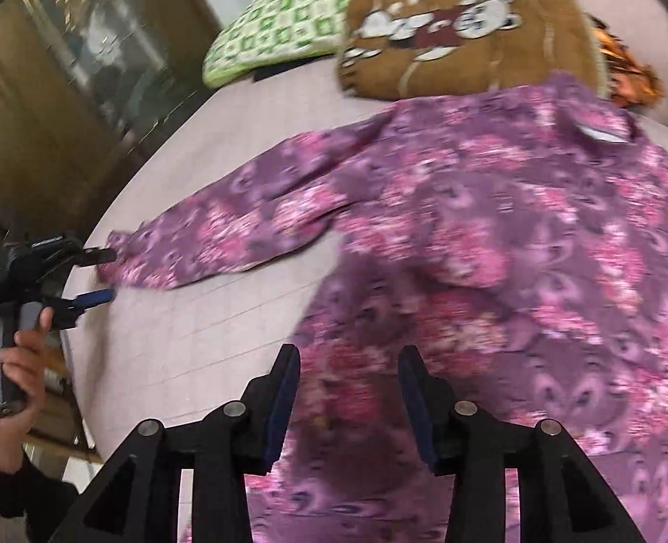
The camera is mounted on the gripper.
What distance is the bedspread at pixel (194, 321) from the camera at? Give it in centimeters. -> Around 23.3 centimeters.
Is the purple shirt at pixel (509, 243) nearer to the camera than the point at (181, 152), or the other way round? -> The purple shirt at pixel (509, 243) sits closer.
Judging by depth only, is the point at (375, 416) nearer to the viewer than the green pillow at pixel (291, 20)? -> Yes.
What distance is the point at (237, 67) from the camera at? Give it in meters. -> Close to 0.516 meters.
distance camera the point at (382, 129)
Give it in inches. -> The point at (382, 129) sits about 10.3 inches away.
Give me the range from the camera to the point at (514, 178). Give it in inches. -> About 7.6 inches.
